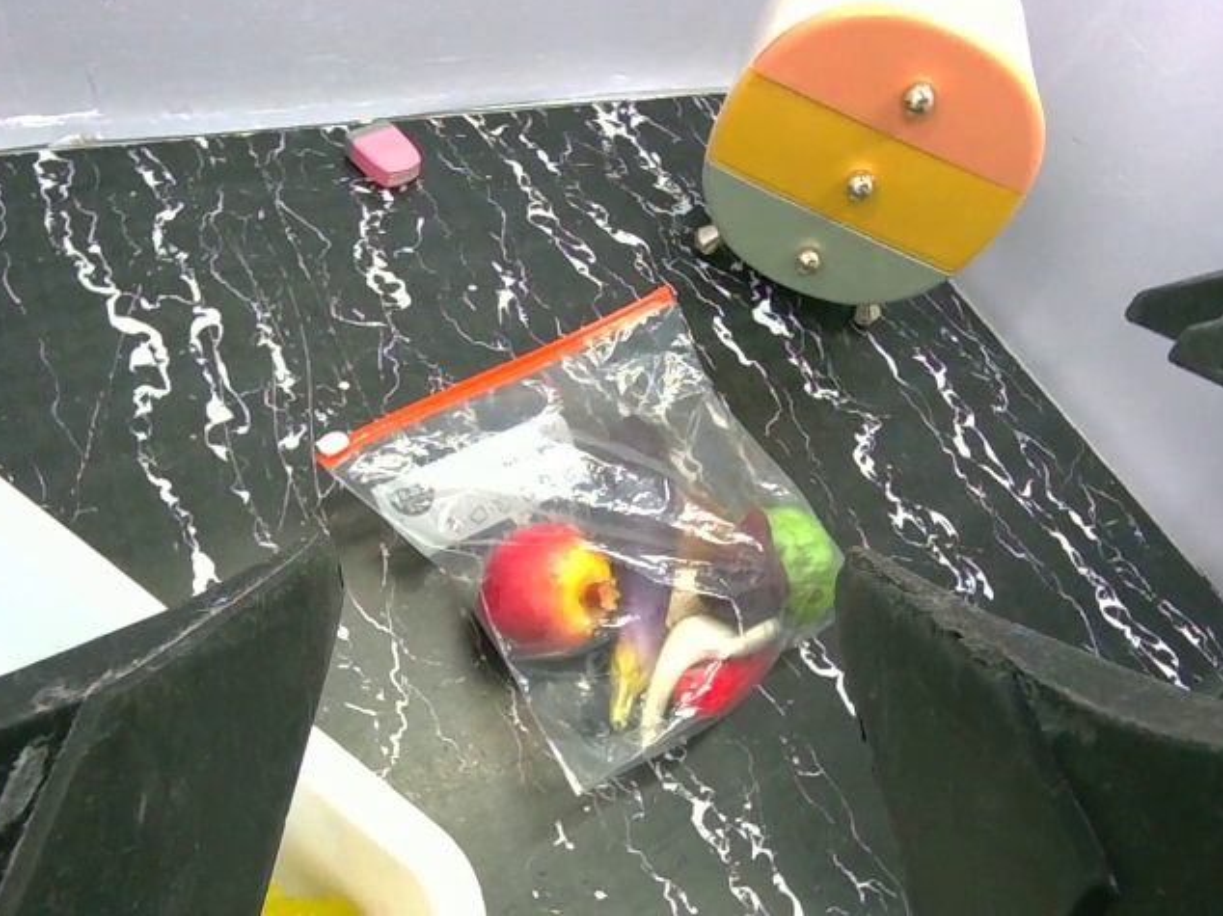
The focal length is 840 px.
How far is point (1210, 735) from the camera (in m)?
0.066
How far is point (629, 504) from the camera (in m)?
0.490
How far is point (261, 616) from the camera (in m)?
0.116
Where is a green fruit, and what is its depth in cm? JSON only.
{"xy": [811, 558], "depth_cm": 48.4}
